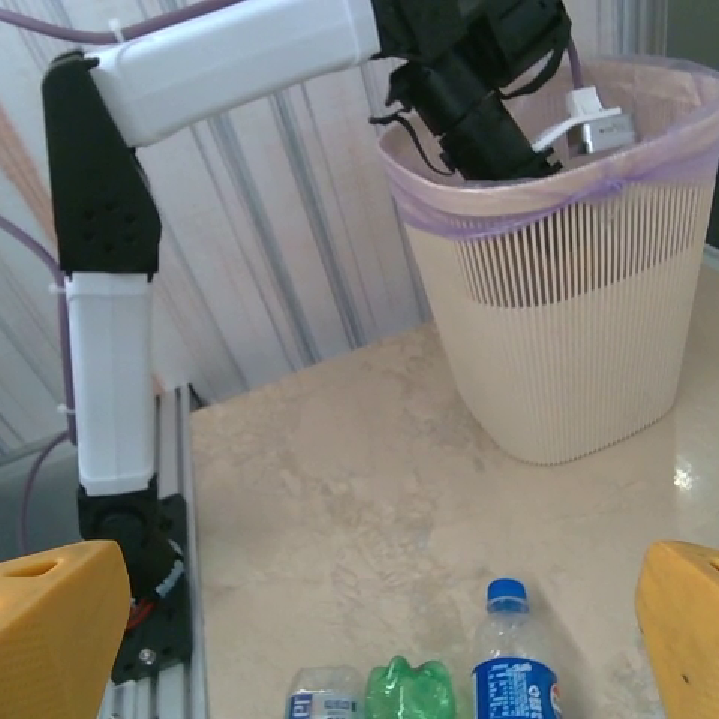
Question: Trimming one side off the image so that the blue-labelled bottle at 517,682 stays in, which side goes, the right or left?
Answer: left

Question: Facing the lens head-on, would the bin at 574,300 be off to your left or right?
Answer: left

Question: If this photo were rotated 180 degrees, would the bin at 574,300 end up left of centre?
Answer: yes

